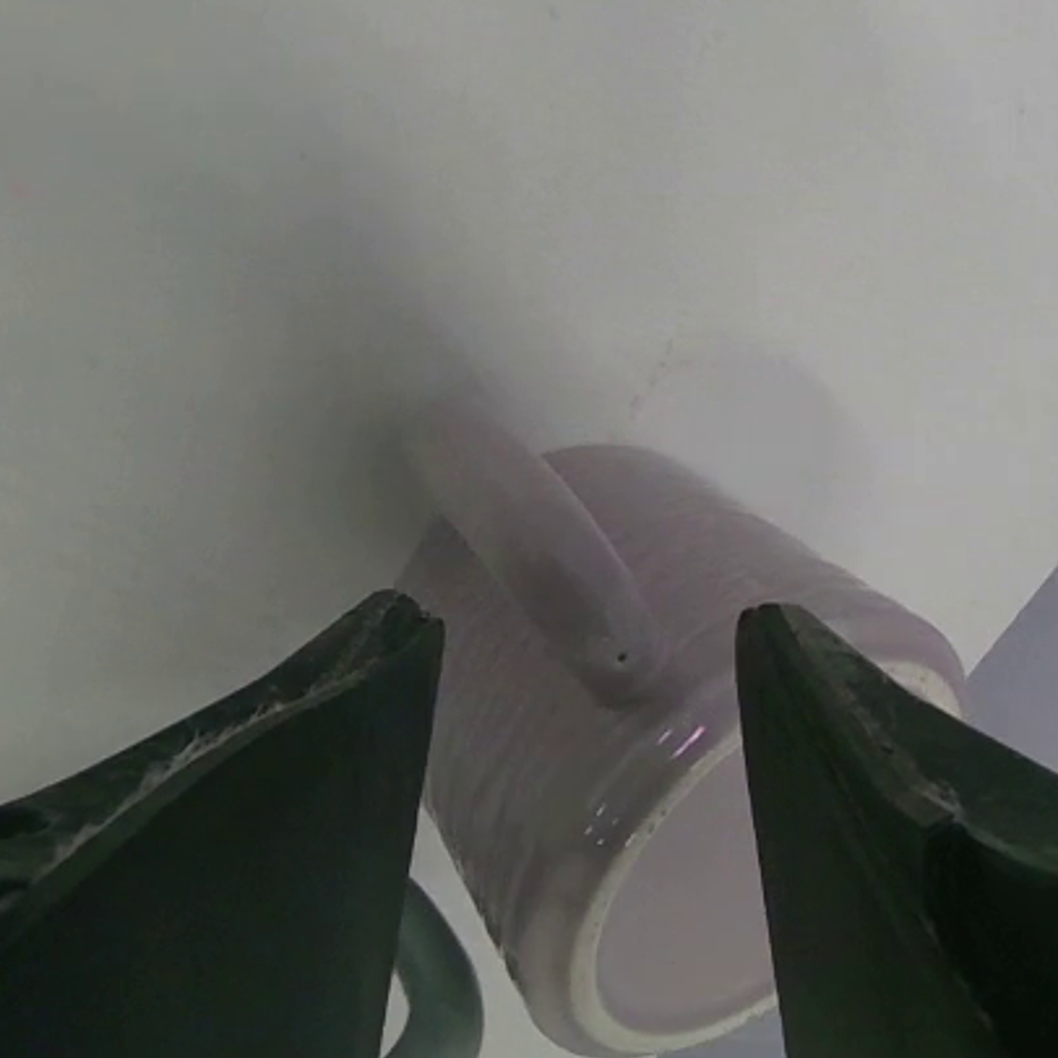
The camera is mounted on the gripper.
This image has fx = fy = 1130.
If the fingers spread to 9 millimeters, is the handle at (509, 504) too wide for them?
yes
Measured from the camera's view, what's the offset of the mug at (592, 566) from the handle at (509, 504) in left/right, up/down and forward/back? Report lengths in millimeters.
right by 15 millimeters / down by 10 millimeters / back by 12 millimeters
